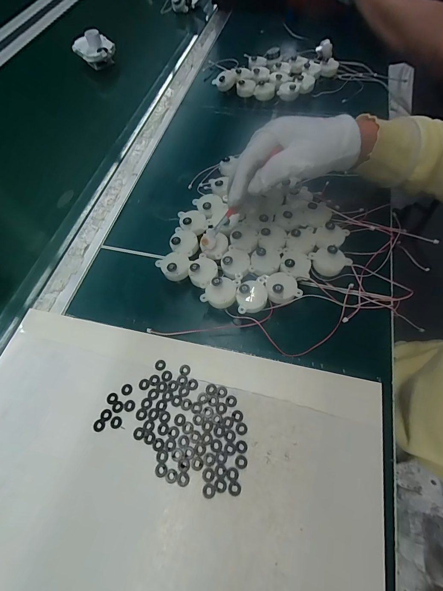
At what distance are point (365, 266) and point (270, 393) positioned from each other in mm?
175

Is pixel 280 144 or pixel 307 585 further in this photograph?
pixel 280 144

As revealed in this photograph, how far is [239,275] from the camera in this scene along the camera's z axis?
0.315 metres

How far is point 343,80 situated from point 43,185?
755 millimetres

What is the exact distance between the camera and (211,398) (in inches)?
11.09

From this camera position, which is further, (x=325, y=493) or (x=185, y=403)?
(x=185, y=403)

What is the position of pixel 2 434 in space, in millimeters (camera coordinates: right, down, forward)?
(-203, 128, 275)

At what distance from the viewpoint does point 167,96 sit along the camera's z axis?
521 mm

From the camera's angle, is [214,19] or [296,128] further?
[214,19]

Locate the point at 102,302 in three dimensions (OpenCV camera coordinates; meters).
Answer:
(-0.136, 0.008, 0.339)

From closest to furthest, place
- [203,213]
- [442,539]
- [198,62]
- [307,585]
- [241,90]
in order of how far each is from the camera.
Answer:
1. [307,585]
2. [442,539]
3. [203,213]
4. [241,90]
5. [198,62]

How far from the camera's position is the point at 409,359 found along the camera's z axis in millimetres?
378

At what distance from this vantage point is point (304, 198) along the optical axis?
1.169 ft

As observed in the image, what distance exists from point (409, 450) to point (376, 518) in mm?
61

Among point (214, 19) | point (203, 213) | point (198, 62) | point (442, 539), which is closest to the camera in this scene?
point (442, 539)

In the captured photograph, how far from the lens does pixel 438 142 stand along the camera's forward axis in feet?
0.992

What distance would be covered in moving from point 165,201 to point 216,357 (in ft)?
0.765

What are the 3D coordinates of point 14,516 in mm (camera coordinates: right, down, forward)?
(-171, 182, 245)

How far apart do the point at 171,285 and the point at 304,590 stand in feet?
0.915

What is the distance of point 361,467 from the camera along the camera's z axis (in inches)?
9.64

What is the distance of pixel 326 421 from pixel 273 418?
0.046m

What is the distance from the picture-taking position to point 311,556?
0.221 metres

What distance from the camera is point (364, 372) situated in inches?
11.26
